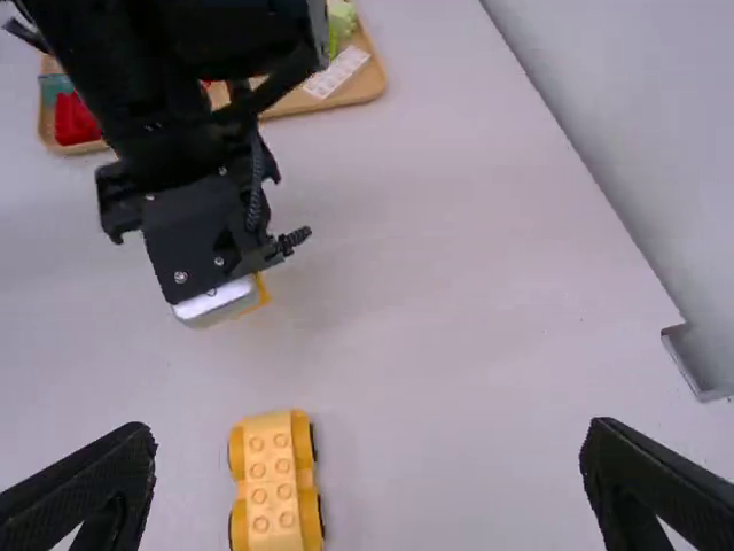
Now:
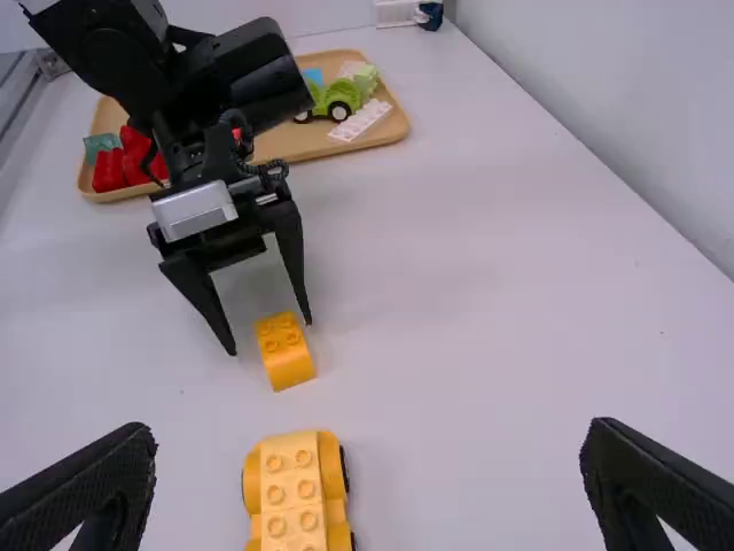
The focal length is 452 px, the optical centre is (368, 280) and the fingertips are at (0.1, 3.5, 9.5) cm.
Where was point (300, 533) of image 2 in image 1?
[278, 501]
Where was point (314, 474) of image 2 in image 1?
[289, 453]
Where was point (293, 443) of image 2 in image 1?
[271, 427]
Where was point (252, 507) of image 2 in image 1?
[238, 474]
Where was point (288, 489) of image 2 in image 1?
[268, 466]
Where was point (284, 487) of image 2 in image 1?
[265, 464]
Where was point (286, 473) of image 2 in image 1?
[266, 452]
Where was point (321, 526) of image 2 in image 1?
[294, 495]
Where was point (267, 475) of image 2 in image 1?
[250, 453]
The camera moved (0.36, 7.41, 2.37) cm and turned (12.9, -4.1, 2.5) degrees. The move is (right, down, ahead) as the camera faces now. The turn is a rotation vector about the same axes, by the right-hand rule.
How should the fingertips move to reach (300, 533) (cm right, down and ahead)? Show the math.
In image 1: (278, 501)
Lens distortion: small
With the camera's turn undone = (278, 501) rotated by (-12.9, 4.1, -2.5) degrees = (314, 645)
Parallax in y = 645 - 533 = 112 px
Pixels from centre = 645 - 280 = 365 px
Depth = (focal length · move down - pixels from centre · move ahead) / parallax = (452 · 7.41 - 365 · 2.37) / 112 = (3349.32 - 865.05) / 112 = 2484.27 / 112 = 22.2 cm
Right of the camera ≈ -3.4 cm
Down from the camera ≈ 12.6 cm
Offset = (right, down, depth) - fingertips = (-3.4, 12.6, 22.2) - (0.1, 3.5, 9.5) = (-3.5, 9.1, 12.7) cm
Between the fingers? no
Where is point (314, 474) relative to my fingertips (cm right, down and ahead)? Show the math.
In image 1: (289, 453)
Lens distortion: small
With the camera's turn undone = (289, 453) rotated by (-12.9, 4.1, -2.5) degrees = (325, 584)
Parallax in y = 584 - 474 = 110 px
Pixels from centre = 584 - 280 = 304 px
Depth = (focal length · move down - pixels from centre · move ahead) / parallax = (452 · 7.41 - 304 · 2.37) / 110 = (3349.32 - 720.48) / 110 = 2628.84 / 110 = 23.9 cm
Right of the camera = (x - centre x) · depth / focal length = (314 - 368) · 23.9 / 452 = -2.9 cm
Down from the camera = (y - centre y) · depth / focal length = (474 - 280) · 23.9 / 452 = 10.3 cm
Offset = (right, down, depth) - fingertips = (-2.9, 10.3, 23.9) - (0.1, 3.5, 9.5) = (-3.0, 6.8, 14.4) cm
Between the fingers? no
